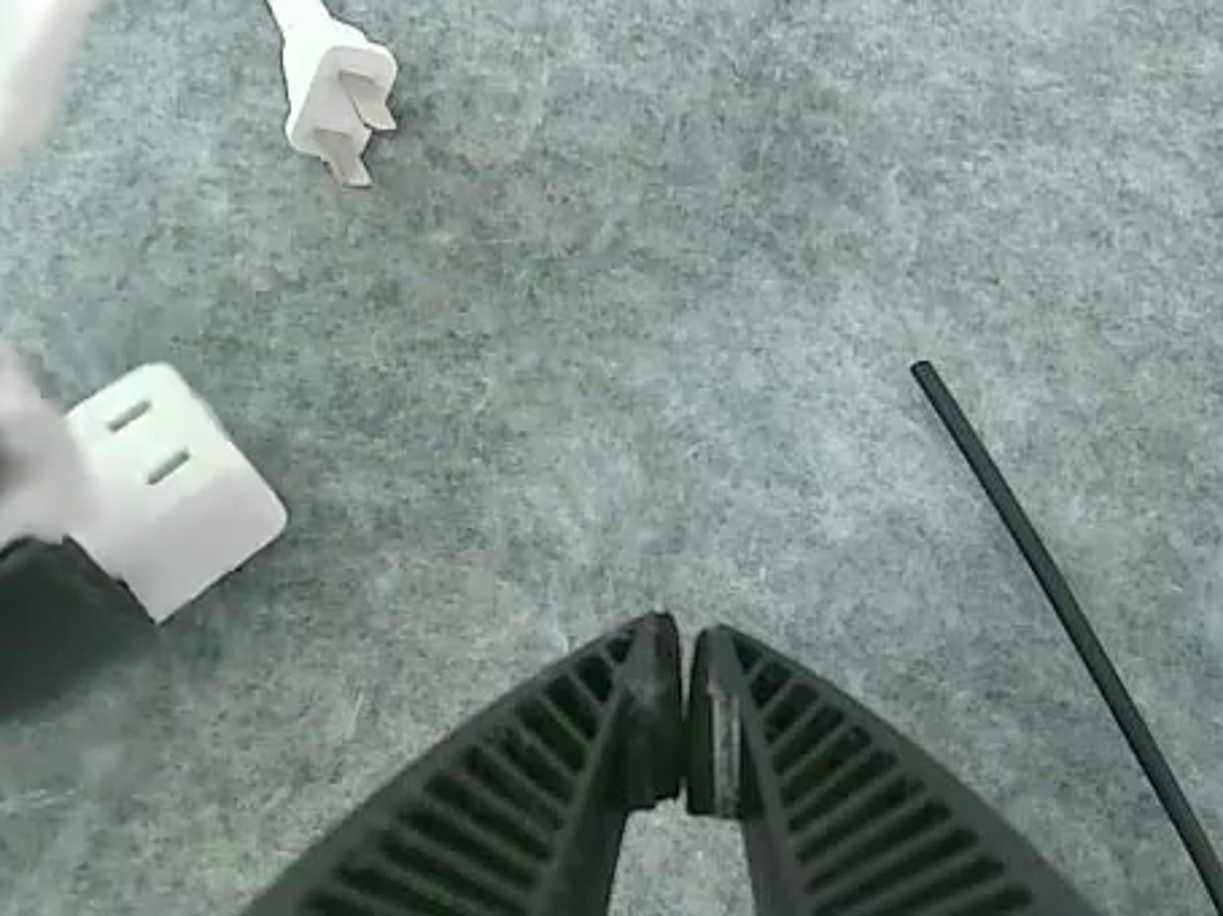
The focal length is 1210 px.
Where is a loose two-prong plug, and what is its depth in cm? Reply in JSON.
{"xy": [335, 90], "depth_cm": 22.2}
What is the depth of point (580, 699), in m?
0.120
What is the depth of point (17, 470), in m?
0.116
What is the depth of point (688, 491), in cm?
22.1
